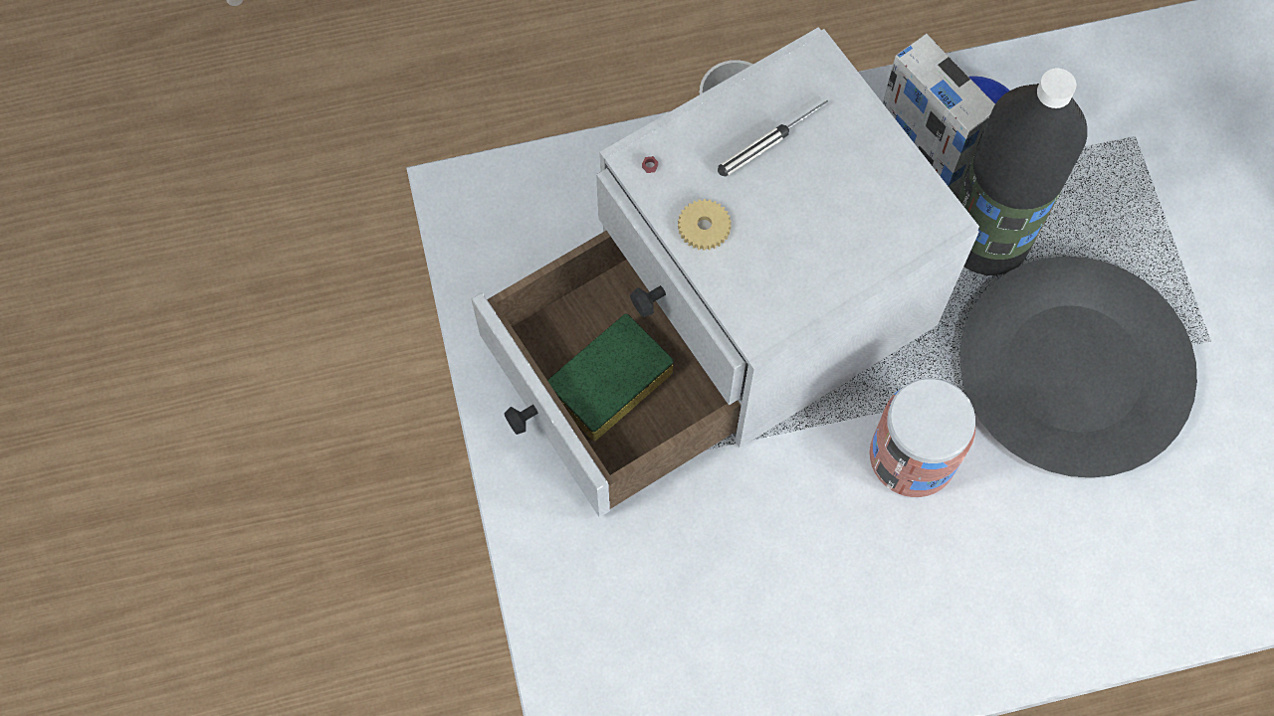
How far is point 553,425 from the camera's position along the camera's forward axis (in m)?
1.56

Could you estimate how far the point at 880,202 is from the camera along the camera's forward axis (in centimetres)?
150.9

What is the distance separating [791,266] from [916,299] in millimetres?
152

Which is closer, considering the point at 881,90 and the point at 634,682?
the point at 634,682

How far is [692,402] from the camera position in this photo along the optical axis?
65.62 inches

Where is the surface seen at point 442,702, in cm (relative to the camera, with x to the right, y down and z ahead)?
(-26.8, 47.5, 234.0)

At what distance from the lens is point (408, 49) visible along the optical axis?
8.871ft

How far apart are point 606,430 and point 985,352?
384 mm

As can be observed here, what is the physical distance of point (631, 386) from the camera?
1.64 m

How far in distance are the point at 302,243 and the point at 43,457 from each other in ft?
1.61

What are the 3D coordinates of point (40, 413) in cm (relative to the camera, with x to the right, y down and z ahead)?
(-87.4, 8.1, 248.9)

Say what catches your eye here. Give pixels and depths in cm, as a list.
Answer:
- jar (923, 437): 154.1 cm
- screwdriver (760, 145): 151.5 cm

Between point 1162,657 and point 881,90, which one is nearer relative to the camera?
point 1162,657

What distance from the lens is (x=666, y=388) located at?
5.485ft

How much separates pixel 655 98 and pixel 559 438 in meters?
1.20

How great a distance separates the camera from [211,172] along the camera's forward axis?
2.63 m

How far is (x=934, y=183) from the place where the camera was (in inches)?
59.68

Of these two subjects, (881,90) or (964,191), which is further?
(881,90)
